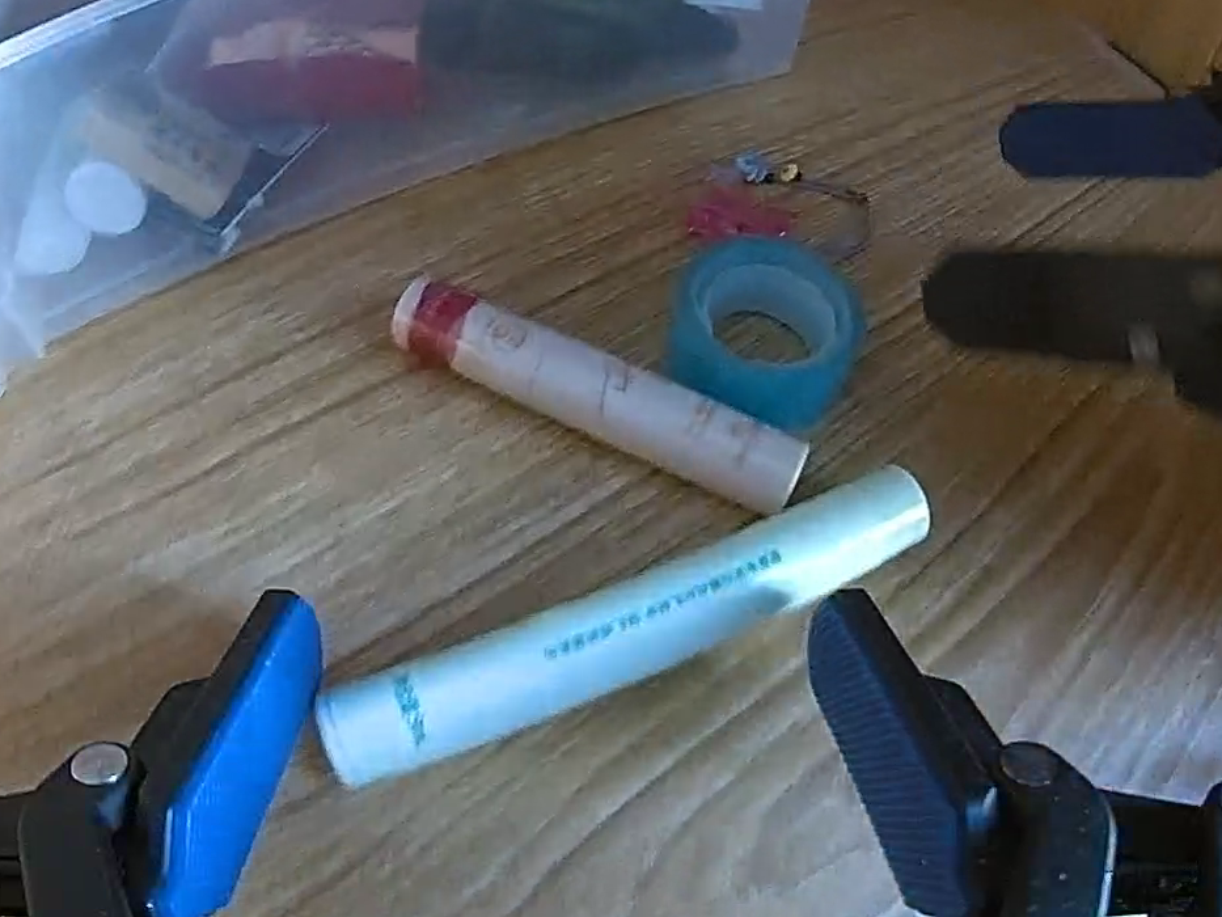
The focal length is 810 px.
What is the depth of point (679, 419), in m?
0.142
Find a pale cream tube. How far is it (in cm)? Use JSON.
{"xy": [680, 430], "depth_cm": 14.2}
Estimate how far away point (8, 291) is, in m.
0.145
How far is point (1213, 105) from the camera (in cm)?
12.7
